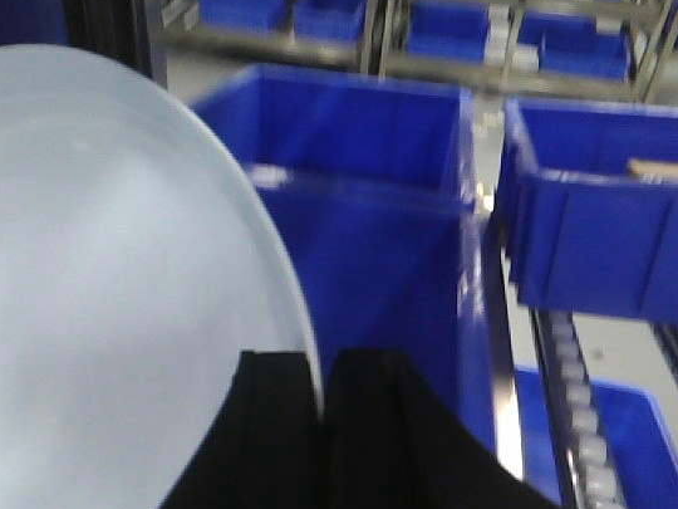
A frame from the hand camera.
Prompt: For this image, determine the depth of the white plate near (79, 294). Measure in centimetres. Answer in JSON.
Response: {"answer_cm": 15.4}

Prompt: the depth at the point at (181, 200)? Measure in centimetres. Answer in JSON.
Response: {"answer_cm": 15.2}

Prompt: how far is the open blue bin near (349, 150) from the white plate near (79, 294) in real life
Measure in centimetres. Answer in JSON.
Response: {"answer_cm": 87.9}

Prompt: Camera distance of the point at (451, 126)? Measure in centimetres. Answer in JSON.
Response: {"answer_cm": 96.2}

